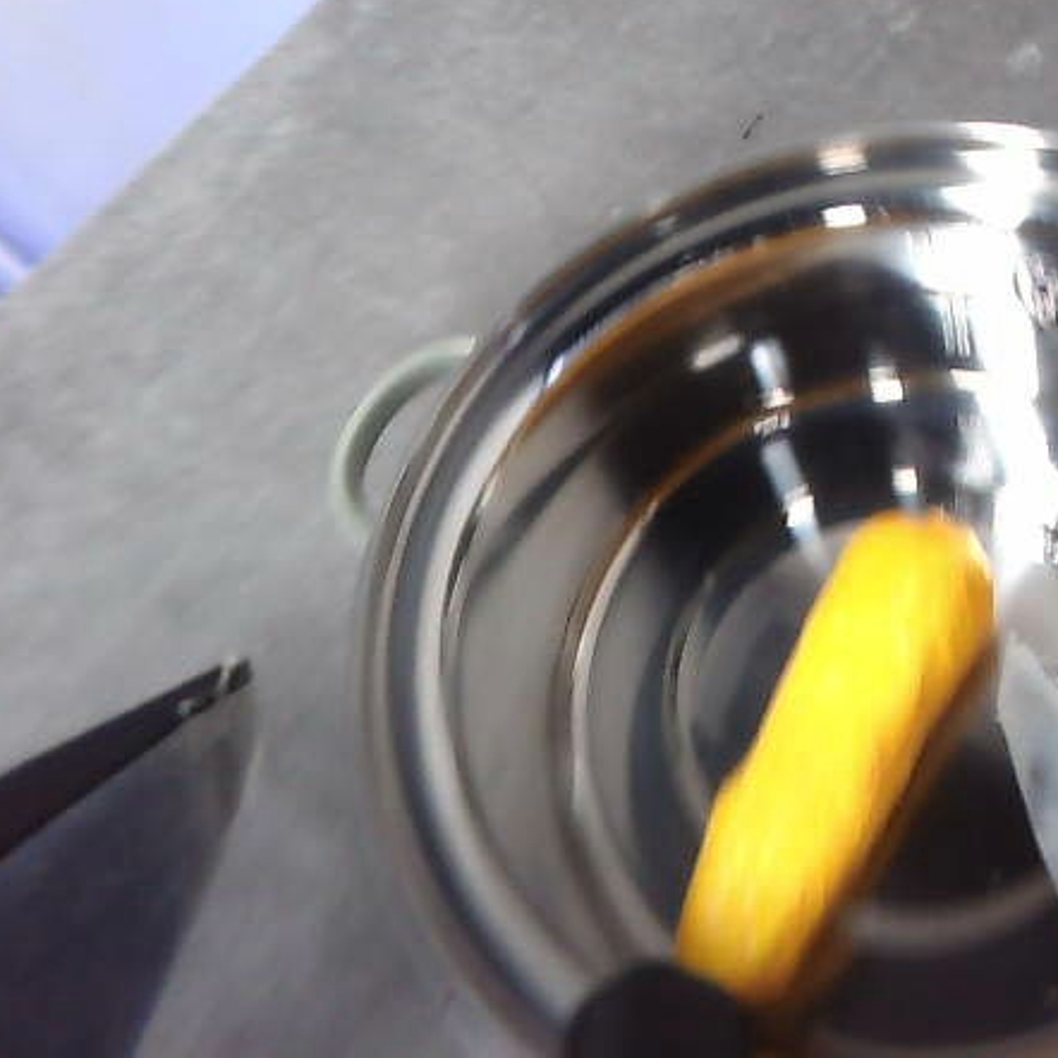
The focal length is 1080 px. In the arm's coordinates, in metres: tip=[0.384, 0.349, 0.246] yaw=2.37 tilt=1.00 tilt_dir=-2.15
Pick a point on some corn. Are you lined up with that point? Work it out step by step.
Corn: at (850, 748)
Going straight down, the gripper lands at: (806, 934)
Offset right in the picture ≈ 0.015 m
Offset up in the picture ≈ 0.041 m
Picture right, in the arm's axes = (cos(yaw), sin(yaw)) = (cos(2.37), sin(2.37)) = (-0.717, 0.697)
Picture up, in the arm's axes = (-sin(yaw), cos(yaw)) = (-0.697, -0.717)
Move = offset right × picture right + offset up × picture up = 0.015 × (-0.717, 0.697) + 0.041 × (-0.697, -0.717) = (-0.039, -0.019) m
Goal = tip + move = (0.384, 0.349) + (-0.039, -0.019) = (0.345, 0.330) m
Distance to move = √((-0.039)² + (-0.019)²) = 0.043 m
Lined up (within 0.02 m)? 0.043 ≥ 0.02, so no
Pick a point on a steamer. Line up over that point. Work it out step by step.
Steamer: at (578, 460)
Going straight down, the gripper lands at: (806, 934)
Offset right in the picture ≈ -0.051 m
Offset up in the picture ≈ 0.123 m
Picture right, in the arm's axes = (cos(yaw), sin(yaw)) = (cos(2.37), sin(2.37)) = (-0.717, 0.697)
Picture up, in the arm's axes = (-sin(yaw), cos(yaw)) = (-0.697, -0.717)
Move = offset right × picture right + offset up × picture up = -0.051 × (-0.717, 0.697) + 0.123 × (-0.697, -0.717) = (-0.049, -0.124) m
Goal = tip + move = (0.384, 0.349) + (-0.049, -0.124) = (0.335, 0.225) m
Distance to move = √((-0.049)² + (-0.124)²) = 0.133 m
Already lined up (within 0.02 m)? 0.133 ≥ 0.02, so no
